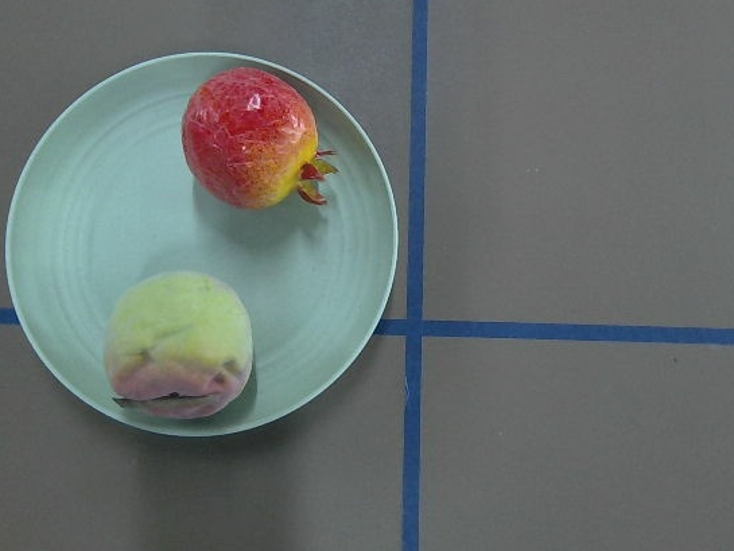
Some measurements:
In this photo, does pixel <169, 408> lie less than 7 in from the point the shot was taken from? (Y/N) N.
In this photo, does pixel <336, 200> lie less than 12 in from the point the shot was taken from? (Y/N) N.
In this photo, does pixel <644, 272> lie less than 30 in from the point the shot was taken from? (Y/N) Y.
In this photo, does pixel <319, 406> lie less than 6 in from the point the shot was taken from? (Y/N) N.
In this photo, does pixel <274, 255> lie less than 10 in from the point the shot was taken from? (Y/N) N.
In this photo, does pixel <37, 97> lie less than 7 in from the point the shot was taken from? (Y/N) N.
